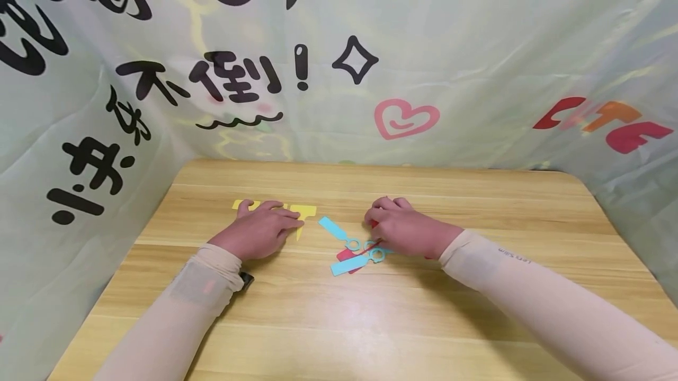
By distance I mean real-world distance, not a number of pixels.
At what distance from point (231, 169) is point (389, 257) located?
0.44 metres

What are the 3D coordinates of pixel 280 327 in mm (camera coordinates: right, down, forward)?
(-88, 247, 403)

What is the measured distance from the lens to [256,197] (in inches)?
22.36

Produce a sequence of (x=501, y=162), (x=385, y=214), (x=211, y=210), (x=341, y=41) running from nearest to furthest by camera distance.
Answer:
(x=341, y=41) < (x=385, y=214) < (x=211, y=210) < (x=501, y=162)

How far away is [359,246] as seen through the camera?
1.622 feet

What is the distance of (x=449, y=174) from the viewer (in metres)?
0.62

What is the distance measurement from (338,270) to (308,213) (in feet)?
0.50

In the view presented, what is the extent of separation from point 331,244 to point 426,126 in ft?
1.07

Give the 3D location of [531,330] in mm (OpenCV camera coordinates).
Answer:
(242, 191, 306)

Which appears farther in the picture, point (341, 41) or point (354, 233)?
point (354, 233)

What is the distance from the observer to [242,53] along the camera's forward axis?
384mm

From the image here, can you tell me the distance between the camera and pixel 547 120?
48.3 centimetres

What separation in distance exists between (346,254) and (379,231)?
0.10 metres

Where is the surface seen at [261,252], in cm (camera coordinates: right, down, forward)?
(-12.1, 11.4, 41.1)

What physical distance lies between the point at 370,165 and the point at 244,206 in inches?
13.17

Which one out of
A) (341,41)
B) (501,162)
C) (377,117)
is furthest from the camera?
(501,162)

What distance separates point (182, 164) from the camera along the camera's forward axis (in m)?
0.63

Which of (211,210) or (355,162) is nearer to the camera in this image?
(211,210)

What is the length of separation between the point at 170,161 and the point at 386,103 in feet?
1.69

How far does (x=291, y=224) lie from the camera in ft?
1.56

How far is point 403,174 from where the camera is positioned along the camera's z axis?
0.63 metres

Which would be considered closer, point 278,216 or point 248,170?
point 278,216

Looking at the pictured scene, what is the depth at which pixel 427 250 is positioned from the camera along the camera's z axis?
374mm
